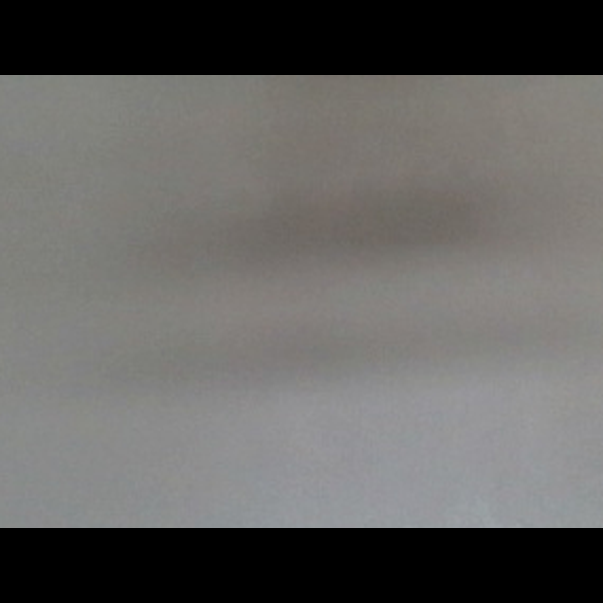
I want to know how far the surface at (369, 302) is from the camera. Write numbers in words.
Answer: five hundred sixty-one millimetres
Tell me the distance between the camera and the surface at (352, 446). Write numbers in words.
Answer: five hundred thirty-seven millimetres
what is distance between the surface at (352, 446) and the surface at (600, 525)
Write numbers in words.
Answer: one hundred seventy millimetres
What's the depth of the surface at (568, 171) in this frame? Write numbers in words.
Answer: five hundred sixty-eight millimetres
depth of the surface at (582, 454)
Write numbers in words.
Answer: five hundred eighteen millimetres
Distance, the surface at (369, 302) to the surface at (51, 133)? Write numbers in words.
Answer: two hundred fifty-seven millimetres
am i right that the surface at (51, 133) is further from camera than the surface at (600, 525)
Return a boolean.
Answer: true
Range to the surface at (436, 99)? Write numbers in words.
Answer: five hundred ninety-three millimetres
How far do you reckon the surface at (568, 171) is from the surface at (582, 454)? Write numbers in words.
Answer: two hundred one millimetres
